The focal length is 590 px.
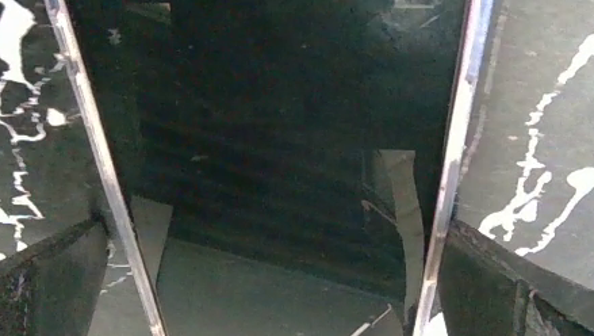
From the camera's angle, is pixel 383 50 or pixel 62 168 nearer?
pixel 383 50

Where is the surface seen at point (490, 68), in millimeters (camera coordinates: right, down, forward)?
(40, -20, 120)

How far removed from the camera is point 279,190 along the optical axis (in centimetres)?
13.6

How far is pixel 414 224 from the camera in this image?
14.2 centimetres

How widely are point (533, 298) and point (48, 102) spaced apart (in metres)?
0.103

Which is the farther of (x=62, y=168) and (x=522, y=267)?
(x=62, y=168)

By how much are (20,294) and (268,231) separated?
5.8cm

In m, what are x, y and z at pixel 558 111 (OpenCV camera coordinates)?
(0.057, -0.012, 0.127)

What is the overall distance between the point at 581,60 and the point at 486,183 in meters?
0.036

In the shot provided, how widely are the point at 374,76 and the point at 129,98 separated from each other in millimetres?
51

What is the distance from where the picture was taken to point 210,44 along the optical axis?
11.4 centimetres

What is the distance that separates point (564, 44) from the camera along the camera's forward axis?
0.383 feet

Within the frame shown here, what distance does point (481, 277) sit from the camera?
4.45 inches

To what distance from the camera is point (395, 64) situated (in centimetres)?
11.6

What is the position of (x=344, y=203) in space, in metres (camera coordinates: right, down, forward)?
(0.011, 0.008, 0.138)

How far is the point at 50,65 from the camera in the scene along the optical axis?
0.120 metres

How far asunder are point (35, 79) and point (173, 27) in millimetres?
33

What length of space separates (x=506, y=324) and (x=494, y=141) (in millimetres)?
47

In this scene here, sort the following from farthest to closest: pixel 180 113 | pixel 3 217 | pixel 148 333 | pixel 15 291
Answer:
1. pixel 148 333
2. pixel 3 217
3. pixel 180 113
4. pixel 15 291

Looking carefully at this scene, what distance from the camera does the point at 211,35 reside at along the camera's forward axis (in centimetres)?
11.3

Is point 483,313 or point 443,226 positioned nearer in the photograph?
point 483,313

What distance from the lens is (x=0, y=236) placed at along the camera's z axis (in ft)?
0.499

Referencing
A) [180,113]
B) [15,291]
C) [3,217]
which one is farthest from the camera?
[3,217]
